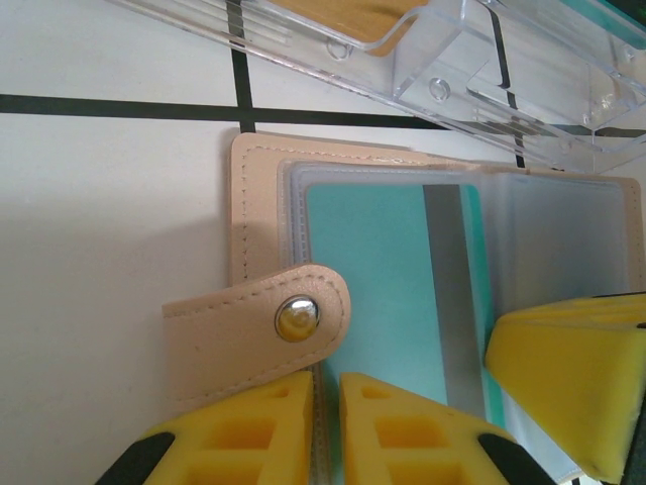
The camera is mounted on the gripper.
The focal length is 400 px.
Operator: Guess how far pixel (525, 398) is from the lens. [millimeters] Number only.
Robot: 99
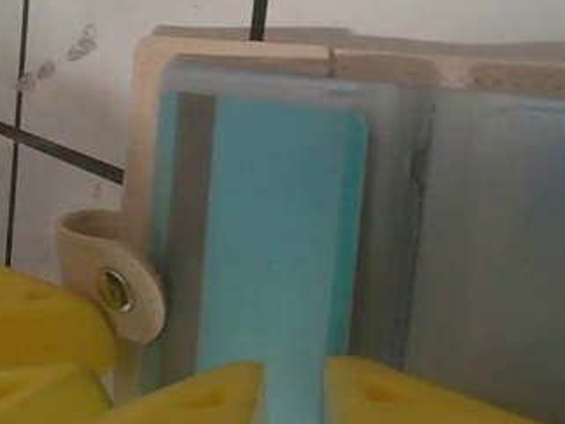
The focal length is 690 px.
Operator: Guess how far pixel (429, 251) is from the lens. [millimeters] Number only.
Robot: 101
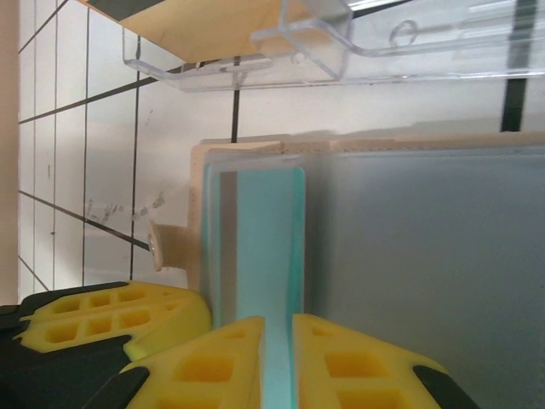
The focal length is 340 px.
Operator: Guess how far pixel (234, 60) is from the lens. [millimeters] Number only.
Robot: 141
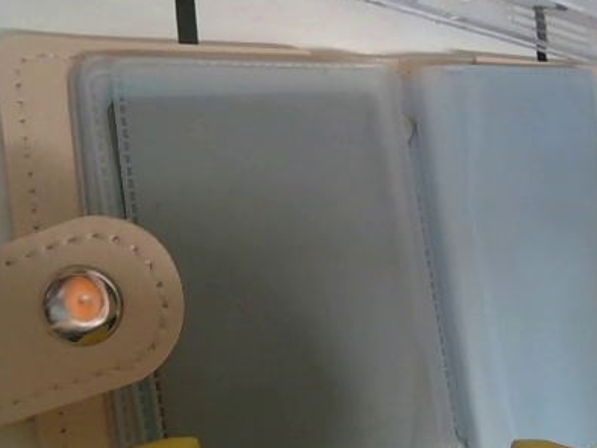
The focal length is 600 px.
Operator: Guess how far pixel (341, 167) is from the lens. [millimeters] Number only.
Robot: 124
